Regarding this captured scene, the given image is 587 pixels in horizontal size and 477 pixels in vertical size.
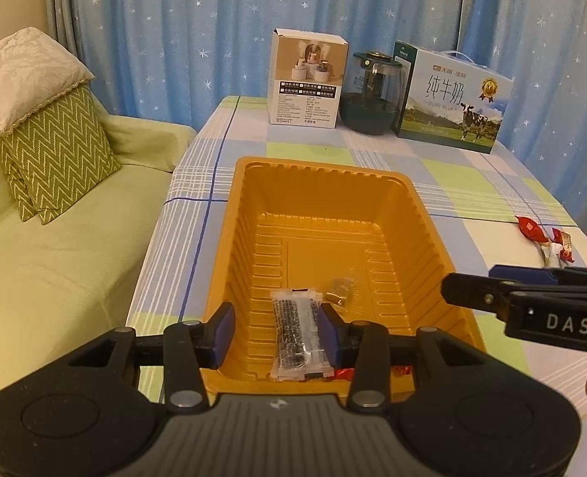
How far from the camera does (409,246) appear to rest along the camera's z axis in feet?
1.07

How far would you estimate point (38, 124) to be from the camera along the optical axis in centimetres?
66.3

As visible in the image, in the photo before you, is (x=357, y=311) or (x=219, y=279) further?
(x=357, y=311)

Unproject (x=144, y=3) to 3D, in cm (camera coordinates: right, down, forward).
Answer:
(-50.9, -82.5, 76.9)

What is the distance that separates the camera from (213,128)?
0.55m

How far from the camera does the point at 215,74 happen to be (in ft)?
2.99

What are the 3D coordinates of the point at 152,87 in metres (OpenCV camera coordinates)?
(-0.532, -0.574, 1.000)

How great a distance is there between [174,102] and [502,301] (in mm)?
1206

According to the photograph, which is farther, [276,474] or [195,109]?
[195,109]

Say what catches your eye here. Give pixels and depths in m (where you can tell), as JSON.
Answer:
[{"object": "clear black-speckled packet", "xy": [295, 337]}, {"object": "small brown sweet", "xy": [340, 293], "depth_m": 0.295}, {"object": "checked tablecloth", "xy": [474, 187], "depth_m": 0.512}]

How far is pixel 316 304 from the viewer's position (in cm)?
27.5

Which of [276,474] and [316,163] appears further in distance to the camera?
[316,163]

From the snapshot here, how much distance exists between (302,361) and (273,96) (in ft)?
1.61

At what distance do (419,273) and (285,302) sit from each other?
13.8 cm

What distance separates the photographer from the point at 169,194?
396mm

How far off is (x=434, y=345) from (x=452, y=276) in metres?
0.12

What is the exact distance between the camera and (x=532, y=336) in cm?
11.0

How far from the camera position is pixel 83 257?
70.2cm
